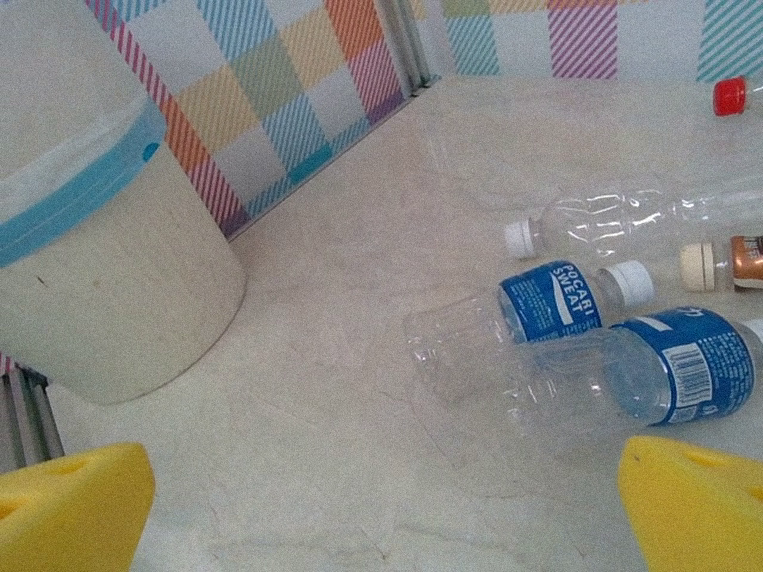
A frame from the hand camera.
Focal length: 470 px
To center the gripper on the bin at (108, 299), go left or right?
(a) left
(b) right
a
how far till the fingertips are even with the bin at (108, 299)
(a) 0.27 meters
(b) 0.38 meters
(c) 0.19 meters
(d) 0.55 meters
a
